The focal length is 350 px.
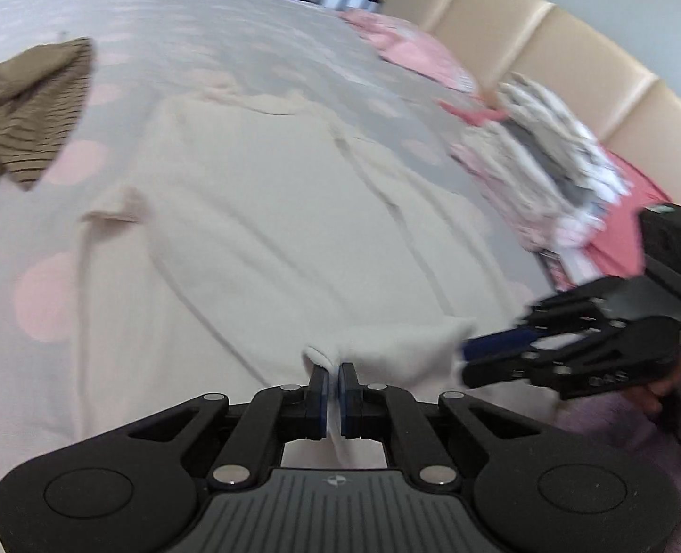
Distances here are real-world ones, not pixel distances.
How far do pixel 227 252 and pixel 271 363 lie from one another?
0.327 feet

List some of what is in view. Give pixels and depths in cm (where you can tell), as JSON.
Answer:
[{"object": "cream shirt", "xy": [262, 199], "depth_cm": 33.0}, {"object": "pink pillow", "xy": [408, 49], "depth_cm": 100.1}, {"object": "bed", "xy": [51, 351], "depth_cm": 17.0}, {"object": "padded headboard", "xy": [569, 59], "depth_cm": 82.8}, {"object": "crumpled brown striped garment", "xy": [17, 115]}]

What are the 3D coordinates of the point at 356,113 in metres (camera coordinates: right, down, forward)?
(0.029, -0.281, 0.561)

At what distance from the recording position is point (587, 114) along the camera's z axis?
2.736 feet

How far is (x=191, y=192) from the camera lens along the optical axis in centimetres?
29.8

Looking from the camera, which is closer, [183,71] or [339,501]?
[339,501]

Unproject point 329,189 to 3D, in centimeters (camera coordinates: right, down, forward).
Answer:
(-1.2, -9.7, 38.3)

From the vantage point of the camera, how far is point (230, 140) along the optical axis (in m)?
0.371

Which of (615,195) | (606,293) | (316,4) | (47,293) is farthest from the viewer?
(316,4)

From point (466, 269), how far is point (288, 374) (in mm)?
257

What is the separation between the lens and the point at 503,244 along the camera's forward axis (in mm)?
482

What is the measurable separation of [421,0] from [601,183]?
144.5 cm

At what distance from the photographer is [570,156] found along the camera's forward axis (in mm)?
420

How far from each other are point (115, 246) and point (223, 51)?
0.526 meters

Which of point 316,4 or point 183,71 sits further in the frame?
point 316,4

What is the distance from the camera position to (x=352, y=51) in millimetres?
874

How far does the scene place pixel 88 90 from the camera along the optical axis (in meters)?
0.335

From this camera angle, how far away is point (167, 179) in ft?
0.973
